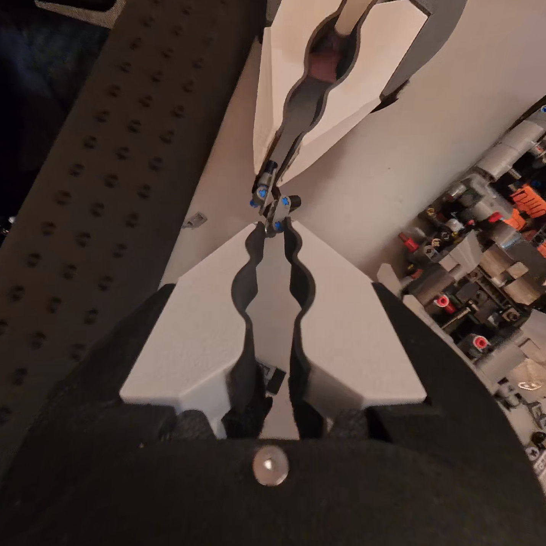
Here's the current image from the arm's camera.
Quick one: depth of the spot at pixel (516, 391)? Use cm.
About 18.6 cm.

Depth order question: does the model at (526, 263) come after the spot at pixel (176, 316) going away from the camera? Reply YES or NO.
YES.

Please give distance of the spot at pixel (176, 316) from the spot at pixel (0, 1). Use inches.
About 20.6 in.

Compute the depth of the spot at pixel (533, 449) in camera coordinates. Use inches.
About 8.4 in.

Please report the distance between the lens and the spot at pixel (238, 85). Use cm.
About 24.1 cm.

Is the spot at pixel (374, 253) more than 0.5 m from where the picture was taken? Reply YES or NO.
NO.

